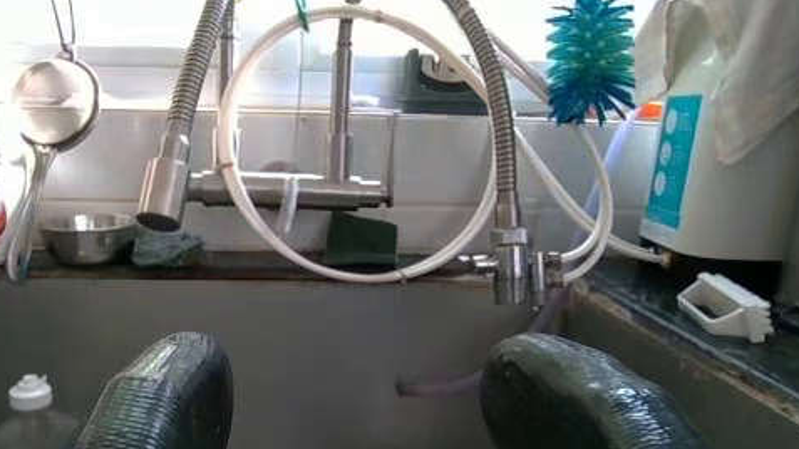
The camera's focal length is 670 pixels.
Exceeds 6 in in width: the steel bowl at pixel x=76, y=238?
No
